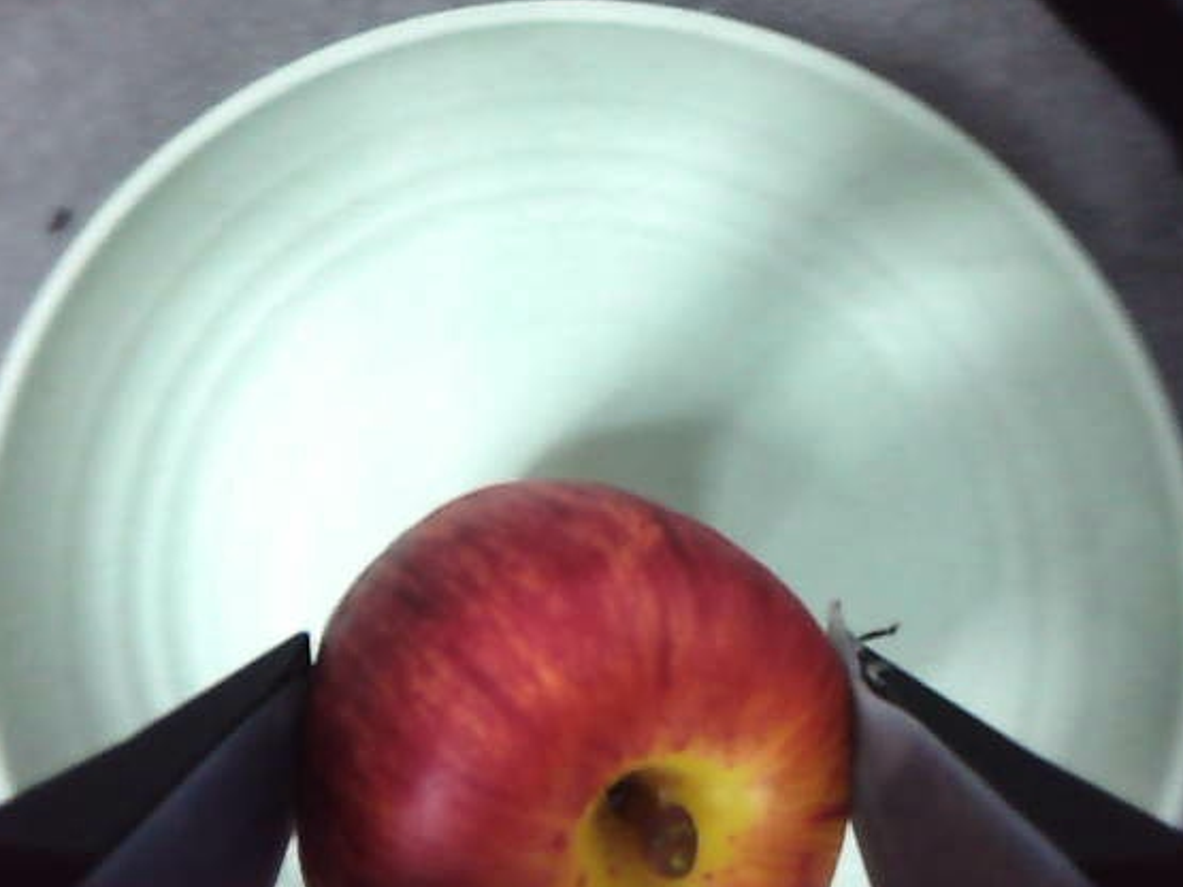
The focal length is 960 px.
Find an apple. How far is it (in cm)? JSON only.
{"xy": [574, 706], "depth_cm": 9.7}
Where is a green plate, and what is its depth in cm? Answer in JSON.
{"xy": [651, 248], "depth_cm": 17.4}
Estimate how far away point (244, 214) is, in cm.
16.1
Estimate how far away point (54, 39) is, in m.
0.176
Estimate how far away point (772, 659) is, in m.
0.109
